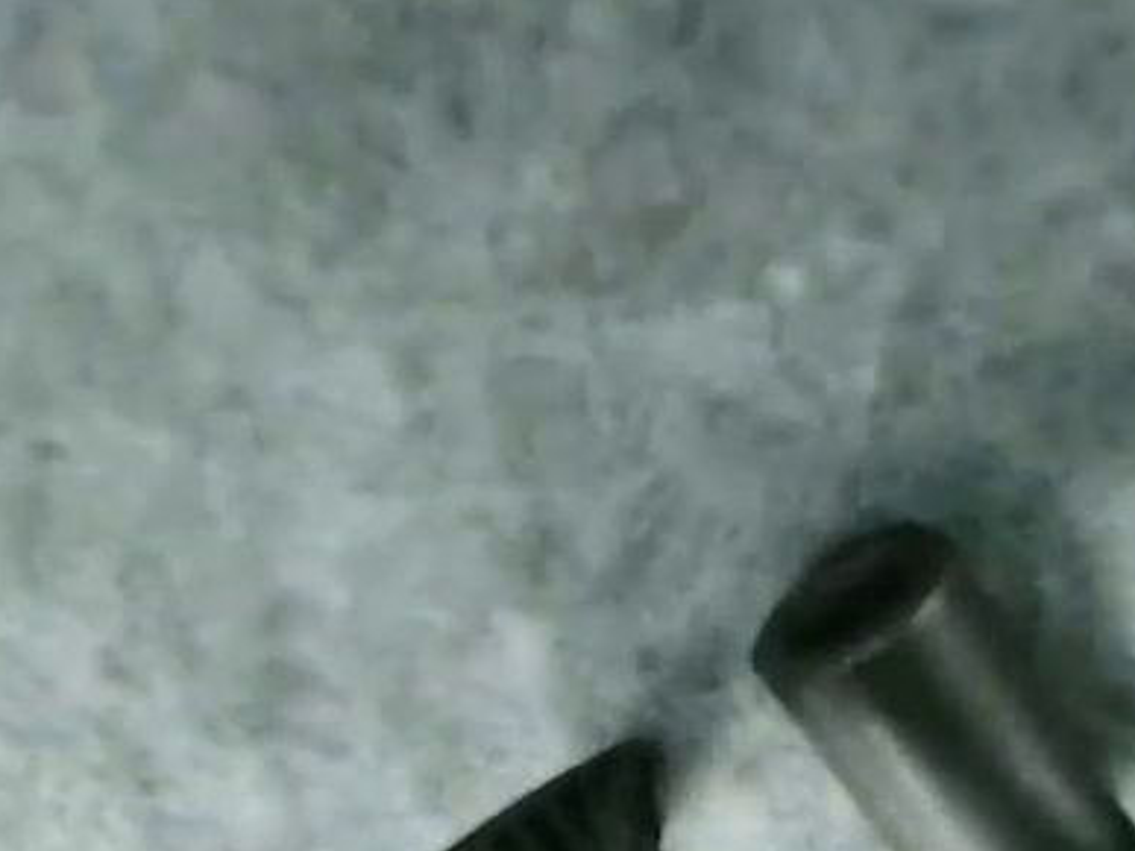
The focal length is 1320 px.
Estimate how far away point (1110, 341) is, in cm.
9.1
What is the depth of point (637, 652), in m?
0.107
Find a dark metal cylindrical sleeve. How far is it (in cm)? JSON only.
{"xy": [954, 749], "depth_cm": 9.7}
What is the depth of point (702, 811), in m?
0.114
